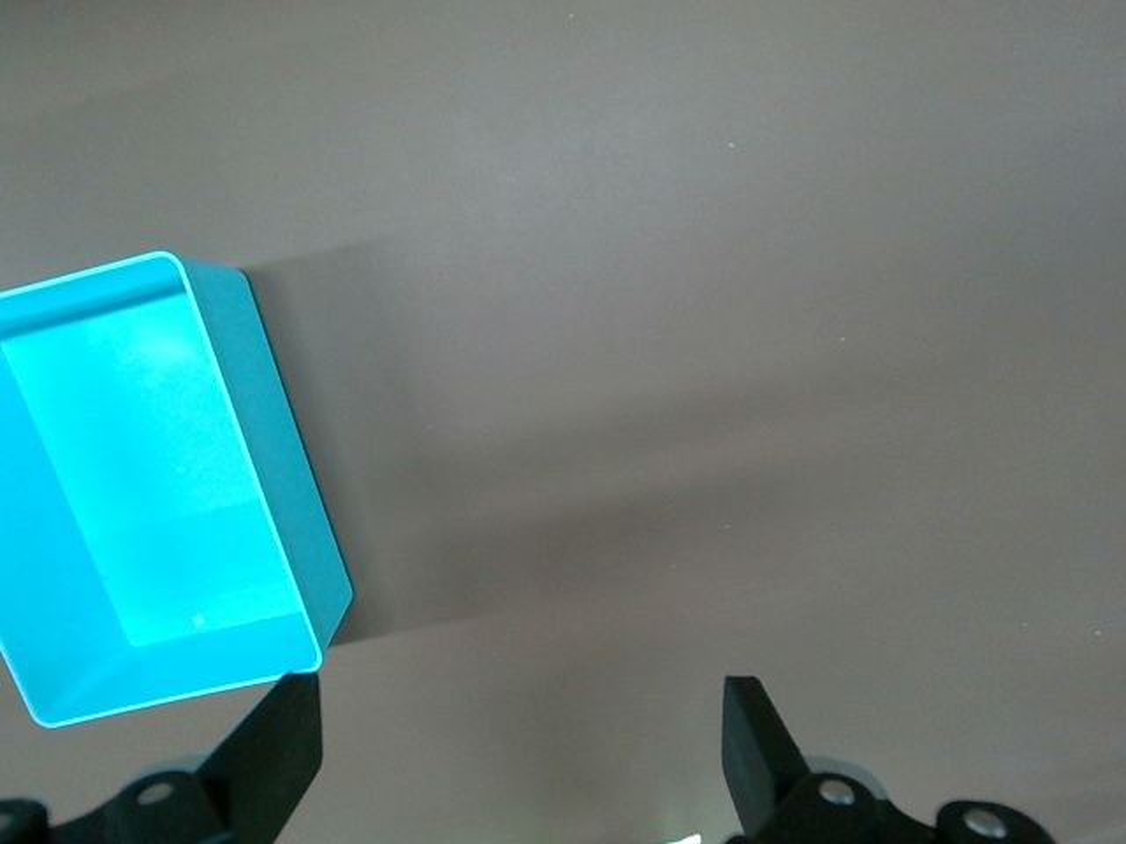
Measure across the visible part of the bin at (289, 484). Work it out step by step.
Real size: about 33.0 cm
Opposite edges: (96, 268), (193, 697)
Size in the image = sqrt((193 - 96)^2 + (697 - 268)^2) = 440 px
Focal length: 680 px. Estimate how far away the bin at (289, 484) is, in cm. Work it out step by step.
Depth = focal length * real size / size in the image = 680 * 33.0 / 440 = 51.0 cm
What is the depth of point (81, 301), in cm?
51.6
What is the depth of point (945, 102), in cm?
50.2
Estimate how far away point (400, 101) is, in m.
0.51
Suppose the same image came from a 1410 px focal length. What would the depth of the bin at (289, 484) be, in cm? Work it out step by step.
Depth = focal length * real size / size in the image = 1410 * 33.0 / 440 = 105.8 cm
